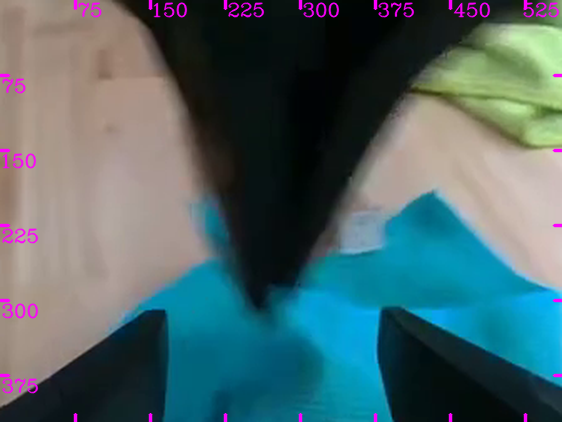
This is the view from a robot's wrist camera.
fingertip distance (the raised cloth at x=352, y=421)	115 millimeters
